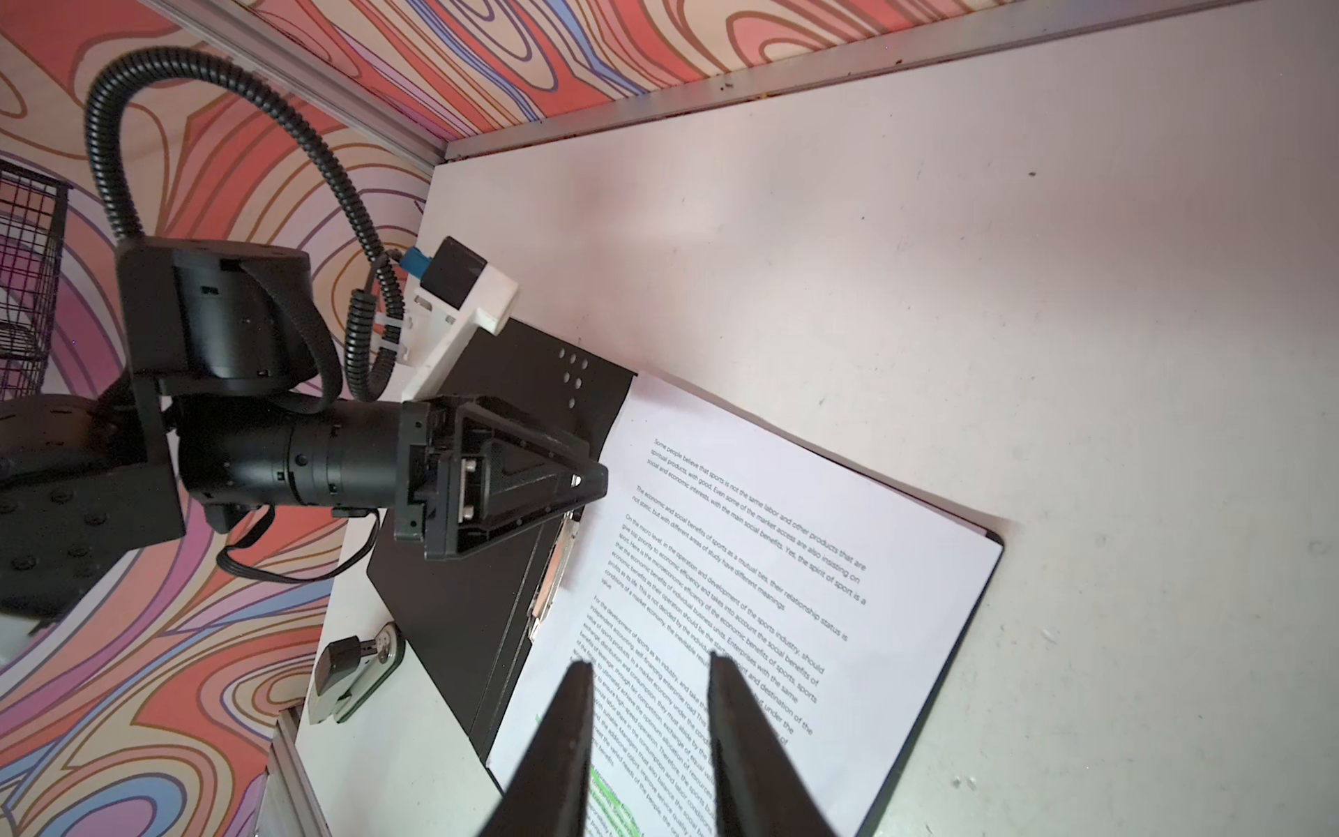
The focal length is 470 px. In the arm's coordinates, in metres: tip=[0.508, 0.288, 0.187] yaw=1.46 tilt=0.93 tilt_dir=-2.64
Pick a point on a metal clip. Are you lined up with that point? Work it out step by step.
Metal clip: pixel (556, 573)
Spot straight below the gripper: (852, 602)
Offset right in the image: about -0.198 m
Offset up in the image: about 0.008 m
Image right, in the arm's axes = (cos(yaw), sin(yaw)) = (cos(1.46), sin(1.46)) = (0.111, 0.994)
Image up, in the arm's axes = (-sin(yaw), cos(yaw)) = (-0.994, 0.111)
Move = offset right * image right + offset up * image up = -0.198 * (0.111, 0.994) + 0.008 * (-0.994, 0.111) = (-0.030, -0.196) m
Goal = tip + move = (0.508, 0.288) + (-0.030, -0.196) = (0.478, 0.092) m
Length of the move = sqrt((-0.030)^2 + (-0.196)^2) = 0.198 m
Lined up (within 0.02 m)? 0.198 >= 0.02, so no
